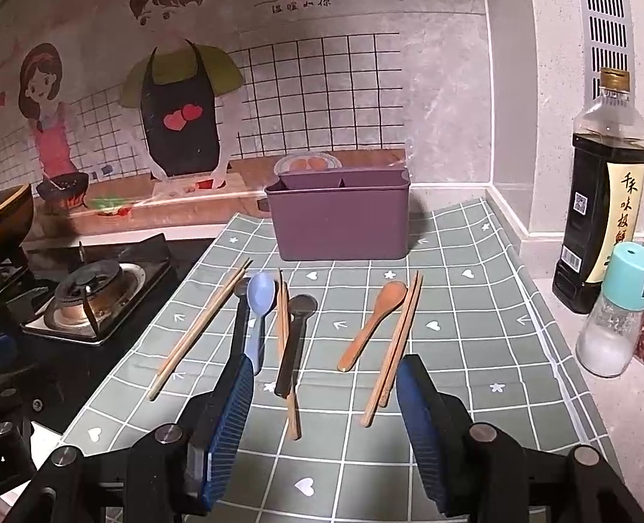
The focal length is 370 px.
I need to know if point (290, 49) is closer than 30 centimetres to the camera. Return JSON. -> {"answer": false}
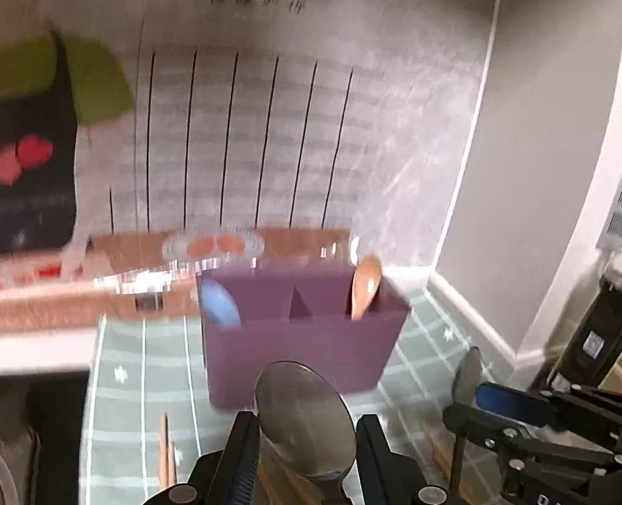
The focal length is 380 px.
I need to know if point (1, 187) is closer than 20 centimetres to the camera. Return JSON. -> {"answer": false}
